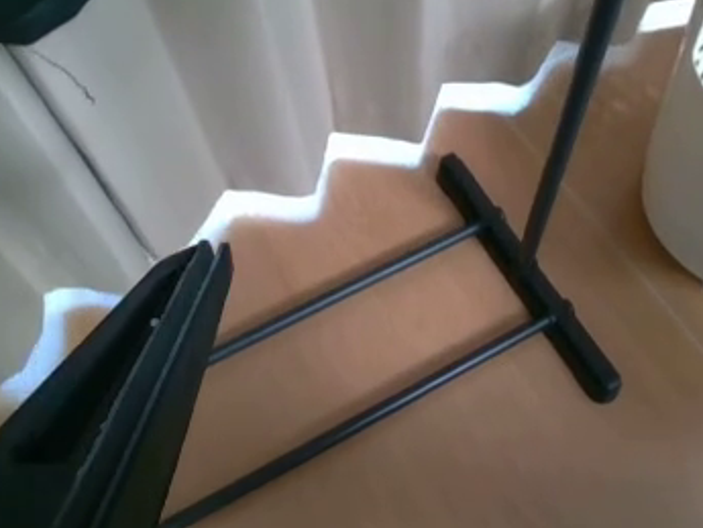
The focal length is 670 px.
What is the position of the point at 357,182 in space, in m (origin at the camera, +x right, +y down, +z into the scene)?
(0.010, -0.120, 0.990)

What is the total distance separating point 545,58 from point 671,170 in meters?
0.31

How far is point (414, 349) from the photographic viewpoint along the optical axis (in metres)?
0.85

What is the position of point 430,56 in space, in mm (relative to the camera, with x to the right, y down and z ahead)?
(101, -263, 851)

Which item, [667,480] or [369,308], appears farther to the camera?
[369,308]

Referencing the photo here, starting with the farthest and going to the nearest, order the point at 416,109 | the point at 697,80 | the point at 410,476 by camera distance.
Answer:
the point at 416,109
the point at 410,476
the point at 697,80

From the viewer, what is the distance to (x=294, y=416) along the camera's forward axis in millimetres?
819

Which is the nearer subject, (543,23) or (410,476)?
(410,476)

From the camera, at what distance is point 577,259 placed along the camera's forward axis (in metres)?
0.90

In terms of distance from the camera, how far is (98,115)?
67.4 cm

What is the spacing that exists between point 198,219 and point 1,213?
0.24m

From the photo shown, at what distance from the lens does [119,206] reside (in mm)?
774

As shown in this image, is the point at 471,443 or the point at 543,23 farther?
the point at 543,23

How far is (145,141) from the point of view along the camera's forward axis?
0.75 m

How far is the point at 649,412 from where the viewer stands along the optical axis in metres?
0.78

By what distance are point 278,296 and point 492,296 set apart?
28.5 centimetres

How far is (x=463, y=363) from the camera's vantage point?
0.82m

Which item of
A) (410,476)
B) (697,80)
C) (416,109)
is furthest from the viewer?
(416,109)

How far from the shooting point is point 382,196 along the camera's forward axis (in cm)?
97.4

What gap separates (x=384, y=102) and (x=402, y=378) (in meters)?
0.37

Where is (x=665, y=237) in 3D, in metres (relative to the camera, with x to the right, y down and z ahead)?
(0.420, -0.037, 0.863)

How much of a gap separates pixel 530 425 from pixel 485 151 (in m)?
0.42

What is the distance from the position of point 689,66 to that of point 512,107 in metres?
0.39
